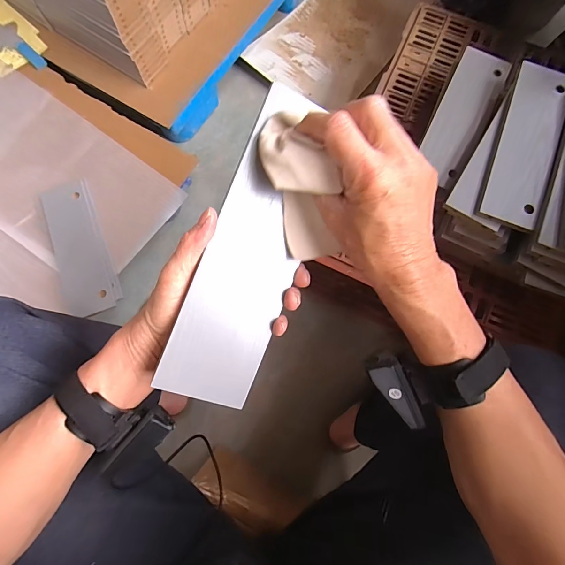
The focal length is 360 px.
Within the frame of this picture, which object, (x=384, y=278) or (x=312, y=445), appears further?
(x=312, y=445)

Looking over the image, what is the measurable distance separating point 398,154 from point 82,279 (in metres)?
0.617

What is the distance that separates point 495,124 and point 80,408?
2.063 feet

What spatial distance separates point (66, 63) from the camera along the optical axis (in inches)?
30.81

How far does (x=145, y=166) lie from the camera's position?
0.729m

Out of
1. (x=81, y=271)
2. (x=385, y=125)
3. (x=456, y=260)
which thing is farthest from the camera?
(x=81, y=271)

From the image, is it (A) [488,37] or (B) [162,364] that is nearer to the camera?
(B) [162,364]

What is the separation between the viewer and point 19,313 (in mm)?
355

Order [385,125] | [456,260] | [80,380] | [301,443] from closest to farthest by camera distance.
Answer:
[385,125], [80,380], [456,260], [301,443]

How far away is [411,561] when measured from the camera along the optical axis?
1.158ft

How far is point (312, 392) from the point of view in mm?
797

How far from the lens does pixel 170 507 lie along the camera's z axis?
416mm

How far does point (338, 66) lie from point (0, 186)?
2.692 feet

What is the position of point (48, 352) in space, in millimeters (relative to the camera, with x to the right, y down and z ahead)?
(-234, 70, 360)

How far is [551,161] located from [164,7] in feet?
2.411

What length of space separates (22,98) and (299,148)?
2.587 feet

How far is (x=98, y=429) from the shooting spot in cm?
29.6

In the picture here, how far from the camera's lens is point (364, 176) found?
23.7cm

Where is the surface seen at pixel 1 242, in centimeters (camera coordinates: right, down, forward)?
(-54.0, -7.6, 69.2)

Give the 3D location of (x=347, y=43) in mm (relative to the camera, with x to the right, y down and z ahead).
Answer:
(171, -629, 947)

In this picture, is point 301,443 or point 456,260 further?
point 301,443

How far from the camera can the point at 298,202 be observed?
309 mm

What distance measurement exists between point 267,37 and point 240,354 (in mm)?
909
